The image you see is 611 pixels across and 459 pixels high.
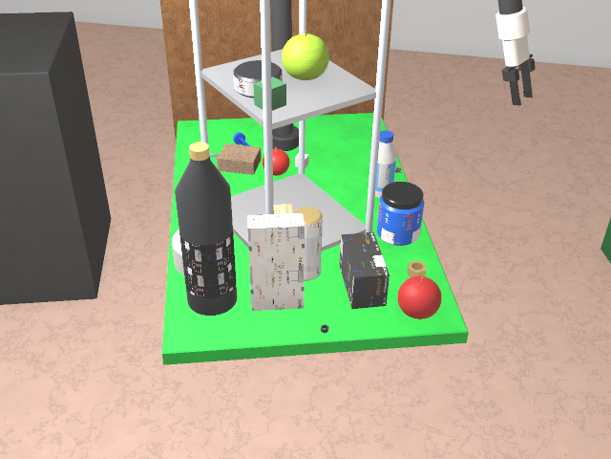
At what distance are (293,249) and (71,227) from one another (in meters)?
1.379

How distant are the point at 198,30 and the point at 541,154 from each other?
8.067 ft

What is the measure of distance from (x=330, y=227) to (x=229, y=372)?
0.995 m

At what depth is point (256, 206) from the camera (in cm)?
151.0

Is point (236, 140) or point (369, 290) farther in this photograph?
point (236, 140)

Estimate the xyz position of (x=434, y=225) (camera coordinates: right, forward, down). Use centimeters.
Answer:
(52.1, 292.8, -1.7)

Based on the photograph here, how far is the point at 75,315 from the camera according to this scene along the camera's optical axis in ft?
8.170

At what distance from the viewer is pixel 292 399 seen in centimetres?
220.7

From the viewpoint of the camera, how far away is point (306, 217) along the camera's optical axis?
126.9cm

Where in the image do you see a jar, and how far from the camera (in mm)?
[400, 213], 1373 mm

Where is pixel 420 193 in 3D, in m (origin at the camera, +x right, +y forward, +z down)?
(0.220, 1.391, -0.068)

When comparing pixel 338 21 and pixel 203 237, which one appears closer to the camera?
pixel 203 237

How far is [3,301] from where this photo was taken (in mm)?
2514

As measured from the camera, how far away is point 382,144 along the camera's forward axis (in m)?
1.496

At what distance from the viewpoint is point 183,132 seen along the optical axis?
177.5 cm

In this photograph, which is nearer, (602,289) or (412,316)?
(412,316)

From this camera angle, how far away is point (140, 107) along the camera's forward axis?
3.710 meters

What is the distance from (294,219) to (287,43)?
32.1 cm
